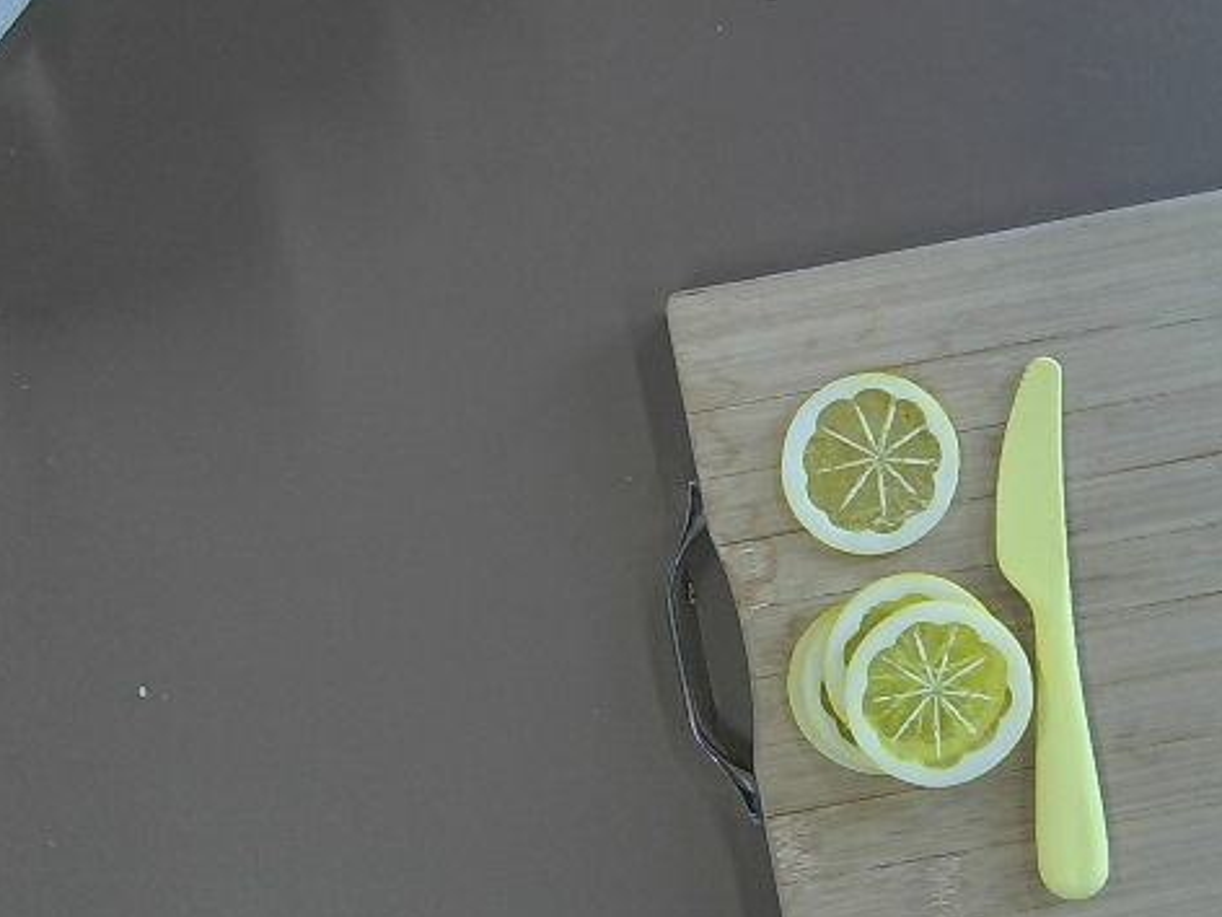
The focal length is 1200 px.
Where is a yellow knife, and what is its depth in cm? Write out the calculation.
Pixel: (1070, 835)
Endpoints: (1021, 381), (1071, 896)
Size in the image = sqrt((1071 - 1021)**2 + (896 - 381)**2) = 517 px
Physical size ~ 16.5 cm
Distance = focal length * physical size / size in the image = 1200 * 16.5 / 517 = 38.3 cm
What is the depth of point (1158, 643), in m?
0.392
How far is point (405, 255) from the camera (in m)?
0.411
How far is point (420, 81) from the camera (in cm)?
41.4
